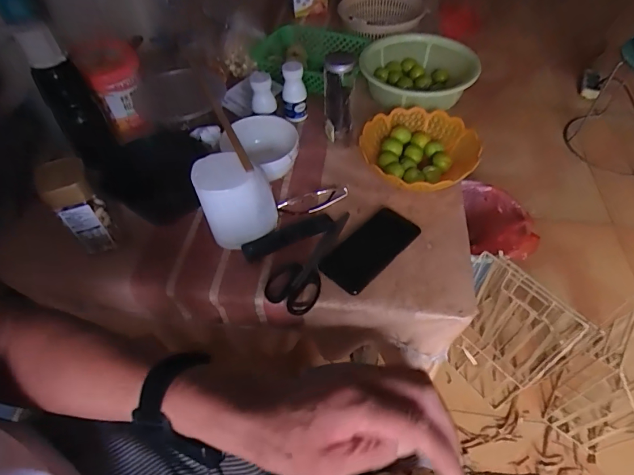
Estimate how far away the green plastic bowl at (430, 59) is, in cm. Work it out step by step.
Edges: (359, 66), (480, 73)
Real size parallel to the image plane ≈ 25.9 cm
Size in pixels = √((480 − 359)² + (73 − 66)²) = 121 px
Focal length ≈ 400 px
Distance from the camera = focal length × real size ÷ size in pixels = 400 × 25.9 ÷ 121 = 85.6 cm
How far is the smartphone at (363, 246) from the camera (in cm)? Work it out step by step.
Edges: (334, 283), (403, 217)
Real size parallel to the image plane ≈ 14.6 cm
Size in pixels = √((403 − 334)² + (283 − 217)²) = 95 px
Distance from the camera = focal length × real size ÷ size in pixels = 400 × 14.6 ÷ 95 = 61.5 cm
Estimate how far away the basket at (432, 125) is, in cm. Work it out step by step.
Edges: (359, 147), (482, 147)
Real size parallel to the image plane ≈ 21.9 cm
Size in pixels = 482 − 359 = 123 px
Distance from the camera = focal length × real size ÷ size in pixels = 400 × 21.9 ÷ 123 = 71.2 cm
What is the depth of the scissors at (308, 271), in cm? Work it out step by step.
Edges: (346, 212), (289, 313)
Real size parallel to the image plane ≈ 17.7 cm
Size in pixels = √((346 − 289)² + (313 − 212)²) = 116 px
Distance from the camera = focal length × real size ÷ size in pixels = 400 × 17.7 ÷ 116 = 61.0 cm
